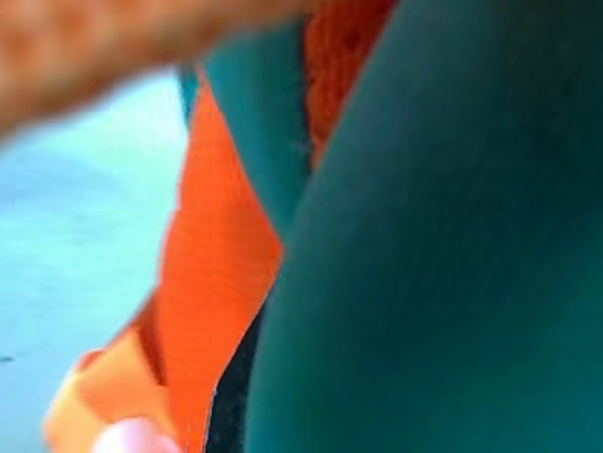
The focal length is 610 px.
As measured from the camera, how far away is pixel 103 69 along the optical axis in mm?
49

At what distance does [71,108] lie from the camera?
0.05 m

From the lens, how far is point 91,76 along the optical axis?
49 mm

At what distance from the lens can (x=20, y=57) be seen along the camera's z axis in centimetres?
4.7

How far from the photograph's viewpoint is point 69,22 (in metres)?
0.05
